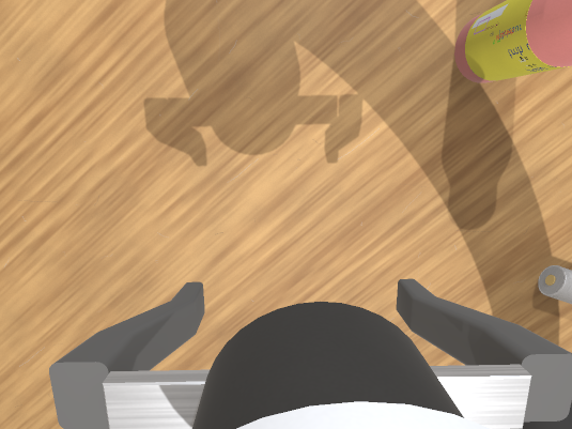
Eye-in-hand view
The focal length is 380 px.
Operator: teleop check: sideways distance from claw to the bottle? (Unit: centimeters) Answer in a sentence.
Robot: The off-center distance of the bottle from the gripper centerline is 12 cm to the right.
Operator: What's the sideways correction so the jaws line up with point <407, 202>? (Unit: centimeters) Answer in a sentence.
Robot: Laterally, point <407, 202> lies away from the gripper tips by 9 cm to the right.
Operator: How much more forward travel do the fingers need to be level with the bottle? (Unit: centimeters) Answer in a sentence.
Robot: Measured along the approach axis, the fingertips are short of the bottle by 5 cm.
